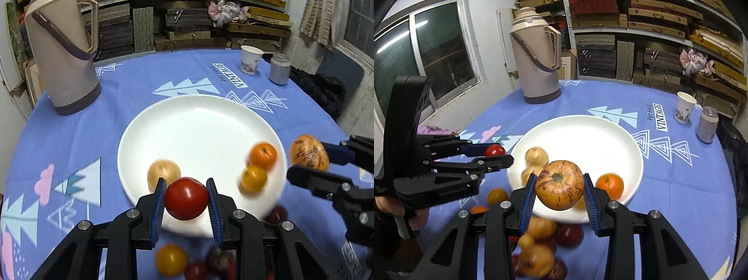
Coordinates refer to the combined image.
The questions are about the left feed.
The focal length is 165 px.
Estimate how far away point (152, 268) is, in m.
0.15
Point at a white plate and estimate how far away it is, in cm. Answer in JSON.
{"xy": [185, 119], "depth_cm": 31.1}
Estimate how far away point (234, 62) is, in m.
0.54
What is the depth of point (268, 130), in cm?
26.6
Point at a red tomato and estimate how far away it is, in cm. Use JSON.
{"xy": [186, 198], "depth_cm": 10.0}
